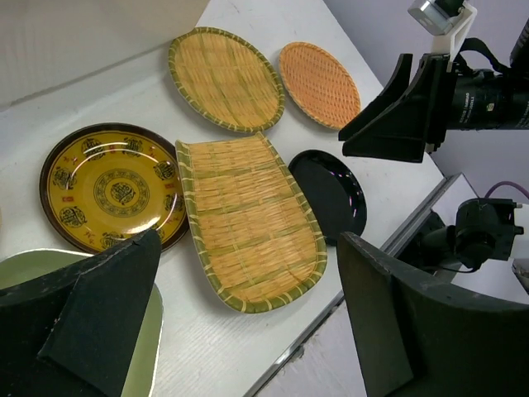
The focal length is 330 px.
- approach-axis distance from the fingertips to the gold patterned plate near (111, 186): 14.1 cm
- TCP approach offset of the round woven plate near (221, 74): 35.5 cm
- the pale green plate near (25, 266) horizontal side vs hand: Left
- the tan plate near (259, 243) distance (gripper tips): 25.0 cm
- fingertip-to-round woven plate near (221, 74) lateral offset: 5.1 cm to the left
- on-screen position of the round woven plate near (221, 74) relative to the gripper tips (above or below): Above
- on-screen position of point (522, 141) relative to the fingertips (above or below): Above
